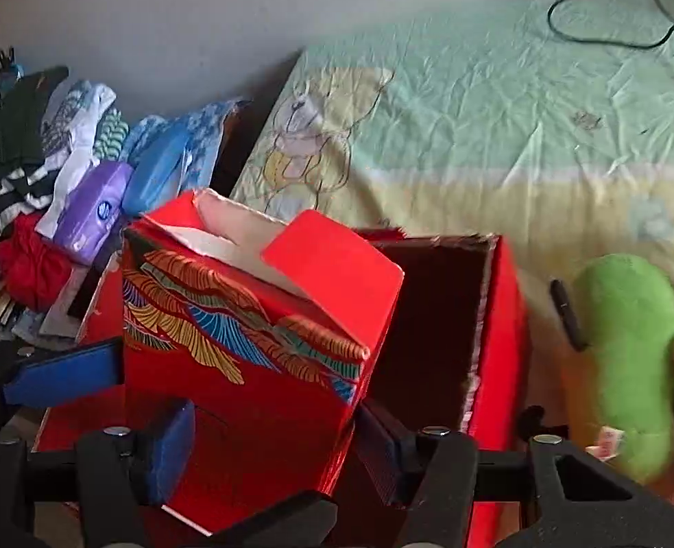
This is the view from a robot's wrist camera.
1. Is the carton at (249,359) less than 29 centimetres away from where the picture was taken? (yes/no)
Yes
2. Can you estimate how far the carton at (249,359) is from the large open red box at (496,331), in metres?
Estimated: 0.137 metres.
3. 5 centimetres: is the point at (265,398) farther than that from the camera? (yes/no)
Yes
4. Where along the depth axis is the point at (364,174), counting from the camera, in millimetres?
About 496 millimetres from the camera.
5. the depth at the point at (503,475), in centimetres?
Close to 8.8 centimetres.
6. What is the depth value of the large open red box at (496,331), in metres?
Depth: 0.221 metres.
